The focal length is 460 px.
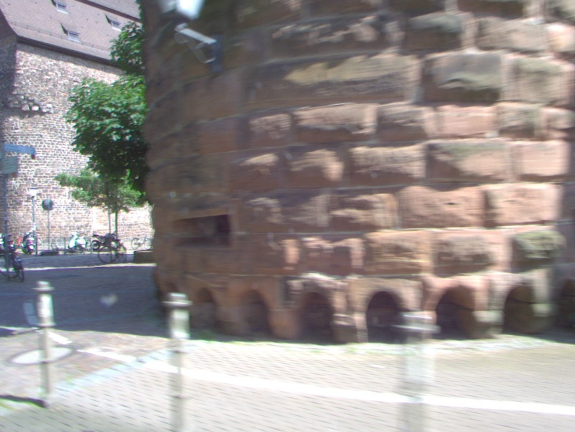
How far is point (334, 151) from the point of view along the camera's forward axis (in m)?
4.55

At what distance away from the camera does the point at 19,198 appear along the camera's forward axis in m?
35.2

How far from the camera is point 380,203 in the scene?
4.45 metres

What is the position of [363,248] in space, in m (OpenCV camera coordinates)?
(0.76, 0.32, 4.50)

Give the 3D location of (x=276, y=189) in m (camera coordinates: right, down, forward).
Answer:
(-0.10, -0.26, 4.82)

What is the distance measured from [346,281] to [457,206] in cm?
132

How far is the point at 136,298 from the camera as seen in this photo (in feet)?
27.3

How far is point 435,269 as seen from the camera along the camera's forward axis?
4408mm

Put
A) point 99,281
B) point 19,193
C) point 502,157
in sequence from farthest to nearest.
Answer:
point 19,193, point 99,281, point 502,157

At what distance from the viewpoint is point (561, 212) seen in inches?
181

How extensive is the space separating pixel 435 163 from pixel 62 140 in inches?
1455

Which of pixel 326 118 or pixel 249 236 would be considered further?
pixel 249 236

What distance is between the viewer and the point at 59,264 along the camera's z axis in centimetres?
1822

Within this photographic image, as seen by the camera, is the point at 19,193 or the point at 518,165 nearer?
the point at 518,165

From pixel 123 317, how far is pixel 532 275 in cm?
537

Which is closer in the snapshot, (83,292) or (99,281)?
(83,292)

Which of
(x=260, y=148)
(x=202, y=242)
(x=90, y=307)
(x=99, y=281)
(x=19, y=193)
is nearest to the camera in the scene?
(x=260, y=148)

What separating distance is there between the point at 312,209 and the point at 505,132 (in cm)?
210

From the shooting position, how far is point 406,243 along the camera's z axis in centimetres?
440

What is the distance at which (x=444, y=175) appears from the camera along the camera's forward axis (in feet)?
14.4

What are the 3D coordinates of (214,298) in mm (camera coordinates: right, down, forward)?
(-902, 999, 5835)

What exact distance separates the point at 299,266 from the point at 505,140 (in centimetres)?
245

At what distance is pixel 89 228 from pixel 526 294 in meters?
37.0
